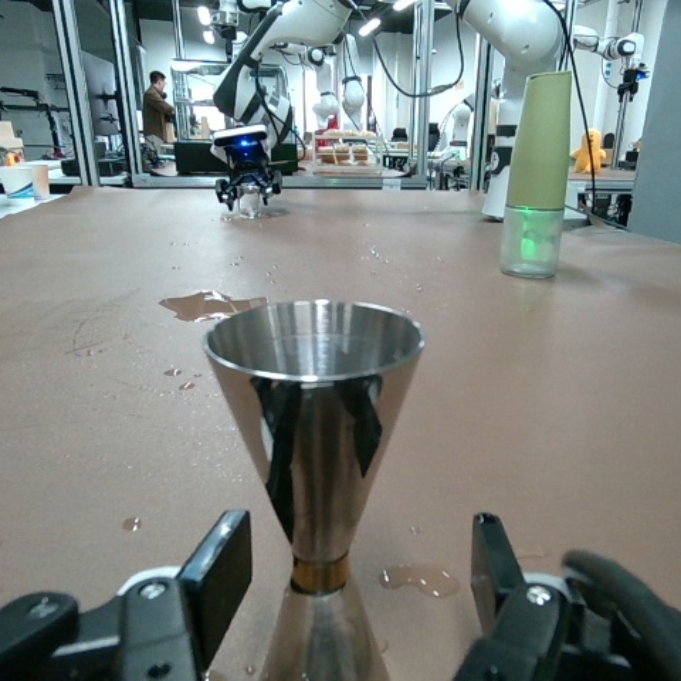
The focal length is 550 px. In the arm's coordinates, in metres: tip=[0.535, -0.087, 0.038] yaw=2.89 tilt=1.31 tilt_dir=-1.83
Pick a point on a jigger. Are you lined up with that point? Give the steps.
Jigger: at (331, 400)
Going straight down, the gripper lands at: (359, 554)
Gap right in the picture ≈ -0.002 m
Gap up in the picture ≈ -0.039 m (measured in the arm's xy plane; from this camera angle, the point appears above the landing spot)
Picture right, in the arm's axes = (cos(yaw), sin(yaw)) = (cos(2.89), sin(2.89)) = (-0.969, 0.249)
Picture up, in the arm's axes = (-sin(yaw), cos(yaw)) = (-0.249, -0.969)
Move = gap right × picture right + gap up × picture up = -0.002 × (-0.969, 0.249) + (-0.039) × (-0.249, -0.969) = (0.012, 0.037) m
New position = tip + move = (0.535, -0.087) + (0.012, 0.037) = (0.547, -0.050) m
Distance to move = √(0.012² + 0.037²) = 0.039 m
Lined up (within 0.02 m)? 0.039 ≥ 0.02, so no
